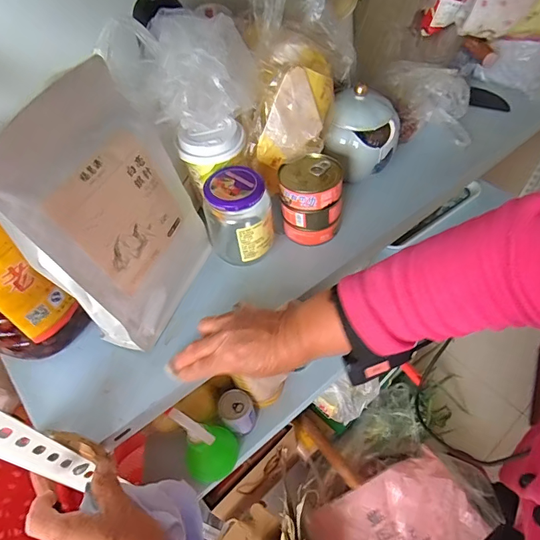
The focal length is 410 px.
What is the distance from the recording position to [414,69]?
674mm

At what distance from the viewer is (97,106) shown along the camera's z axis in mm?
409

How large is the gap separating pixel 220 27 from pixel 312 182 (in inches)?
7.70

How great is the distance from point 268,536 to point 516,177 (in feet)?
3.59

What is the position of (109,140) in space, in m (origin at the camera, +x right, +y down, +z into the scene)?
(-0.157, -0.128, 0.416)

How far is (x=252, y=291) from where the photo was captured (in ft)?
1.83

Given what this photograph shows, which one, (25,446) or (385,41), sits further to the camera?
(385,41)

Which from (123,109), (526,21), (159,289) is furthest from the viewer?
(526,21)

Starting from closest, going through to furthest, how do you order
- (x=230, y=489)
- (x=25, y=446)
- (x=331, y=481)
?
(x=25, y=446), (x=230, y=489), (x=331, y=481)

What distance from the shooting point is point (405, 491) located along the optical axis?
0.96 meters

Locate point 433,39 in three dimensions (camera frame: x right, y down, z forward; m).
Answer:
(0.318, -0.446, 0.785)

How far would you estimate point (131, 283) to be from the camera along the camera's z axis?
0.44 metres

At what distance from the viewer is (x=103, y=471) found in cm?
37.9

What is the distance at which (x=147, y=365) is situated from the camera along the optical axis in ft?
1.58

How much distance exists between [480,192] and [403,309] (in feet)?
3.16

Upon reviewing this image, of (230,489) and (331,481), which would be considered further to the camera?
(331,481)

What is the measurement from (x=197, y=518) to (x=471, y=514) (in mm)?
866

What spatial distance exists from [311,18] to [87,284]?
17.94 inches

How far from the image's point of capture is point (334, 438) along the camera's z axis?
1.09 m

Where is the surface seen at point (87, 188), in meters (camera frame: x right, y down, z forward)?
(-0.170, -0.076, 0.395)

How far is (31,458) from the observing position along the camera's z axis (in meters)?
0.36

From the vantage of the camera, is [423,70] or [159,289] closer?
[159,289]

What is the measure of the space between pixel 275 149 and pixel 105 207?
0.732 ft
